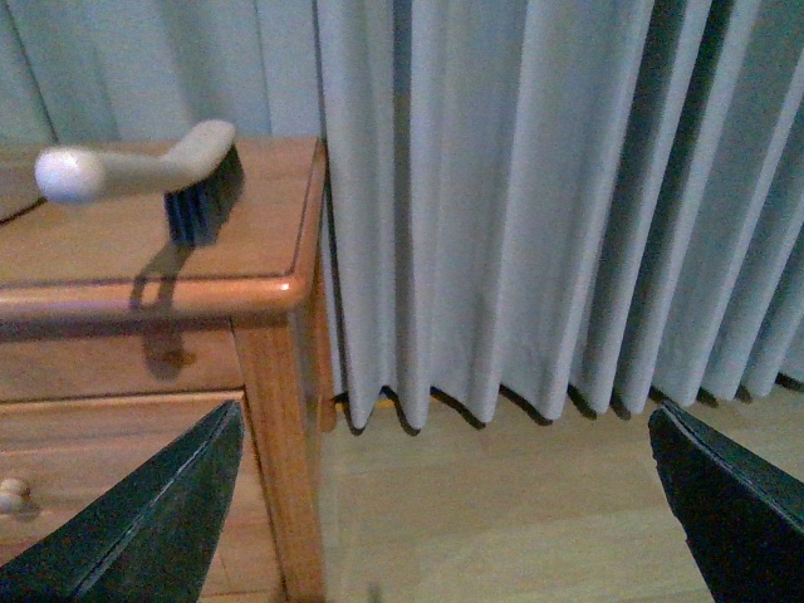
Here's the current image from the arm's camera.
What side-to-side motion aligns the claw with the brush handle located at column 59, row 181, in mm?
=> Left 158 mm.
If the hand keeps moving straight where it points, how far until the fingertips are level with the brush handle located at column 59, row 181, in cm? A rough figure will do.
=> 14 cm.
